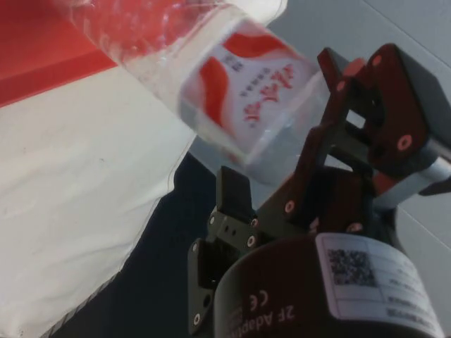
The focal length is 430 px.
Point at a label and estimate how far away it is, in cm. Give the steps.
Position in the image: (248, 82)
Edges: (215, 125), (285, 43)
Span in the image = sqrt((285 - 215)^2 + (125 - 43)^2) = 108 px
Physical span ≈ 5.5 cm
Distance = focal length * physical span / span in the image = 430 * 5.5 / 108 = 21.9 cm
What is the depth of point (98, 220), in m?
0.671
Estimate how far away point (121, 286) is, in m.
1.166
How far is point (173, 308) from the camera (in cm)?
118.8
